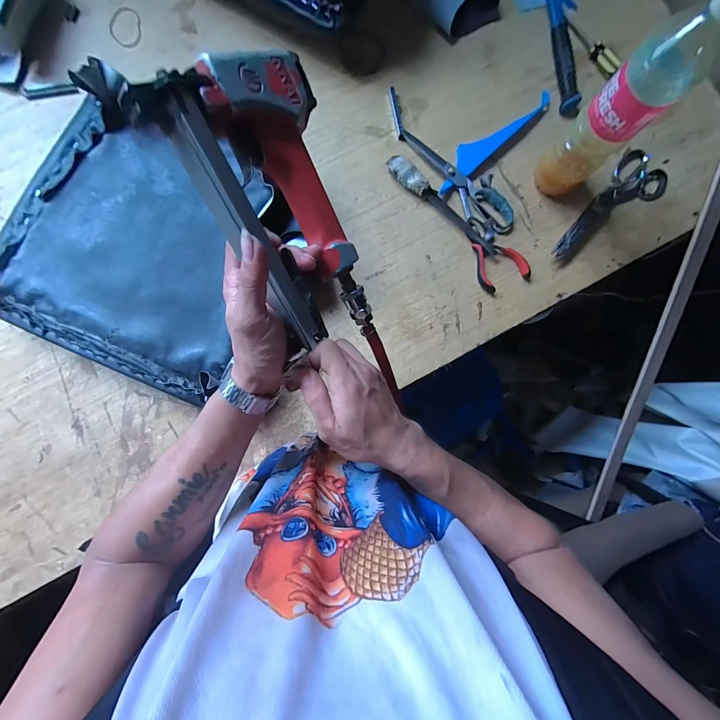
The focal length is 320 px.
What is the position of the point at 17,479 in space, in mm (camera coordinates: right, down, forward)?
(-555, 194, 513)

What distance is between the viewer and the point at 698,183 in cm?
54.2

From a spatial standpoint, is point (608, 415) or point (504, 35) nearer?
point (504, 35)

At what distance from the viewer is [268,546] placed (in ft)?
0.755

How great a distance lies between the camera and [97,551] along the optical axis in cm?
25.6

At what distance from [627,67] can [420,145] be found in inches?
10.60

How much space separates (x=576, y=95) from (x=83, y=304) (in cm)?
84.4

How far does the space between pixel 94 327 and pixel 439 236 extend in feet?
1.810

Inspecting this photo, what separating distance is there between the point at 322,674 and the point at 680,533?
82.0 cm

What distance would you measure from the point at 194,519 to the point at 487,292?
20.16 inches

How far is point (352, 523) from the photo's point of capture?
26.3 centimetres

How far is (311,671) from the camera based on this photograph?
15.8 centimetres

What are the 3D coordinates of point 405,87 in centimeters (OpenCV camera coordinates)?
(7.8, -46.8, 54.5)

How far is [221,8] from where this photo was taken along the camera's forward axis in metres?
0.546

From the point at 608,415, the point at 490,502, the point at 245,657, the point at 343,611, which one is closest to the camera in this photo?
the point at 245,657

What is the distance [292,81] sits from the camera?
9.71 inches

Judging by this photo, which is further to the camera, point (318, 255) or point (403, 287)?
point (403, 287)

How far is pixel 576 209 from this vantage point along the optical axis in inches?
21.16

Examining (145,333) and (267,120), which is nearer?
(267,120)

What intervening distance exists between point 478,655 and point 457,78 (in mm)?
751

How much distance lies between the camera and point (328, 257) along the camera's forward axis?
27.6cm

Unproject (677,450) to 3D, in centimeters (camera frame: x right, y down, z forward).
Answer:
(86.1, 24.6, 86.0)

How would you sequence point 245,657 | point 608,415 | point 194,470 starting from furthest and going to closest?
point 608,415
point 194,470
point 245,657
